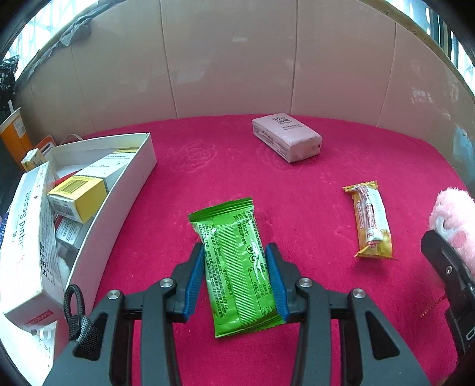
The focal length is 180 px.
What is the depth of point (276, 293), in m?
0.08
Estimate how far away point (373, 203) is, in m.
0.12
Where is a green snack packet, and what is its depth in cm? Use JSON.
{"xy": [243, 303], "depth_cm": 9.1}
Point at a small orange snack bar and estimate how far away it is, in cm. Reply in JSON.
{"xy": [370, 213], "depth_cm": 11.2}
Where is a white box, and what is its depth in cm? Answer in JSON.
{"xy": [292, 139], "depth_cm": 16.7}
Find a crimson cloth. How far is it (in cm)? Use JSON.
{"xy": [211, 160], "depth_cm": 19.3}
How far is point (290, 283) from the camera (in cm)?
7.6
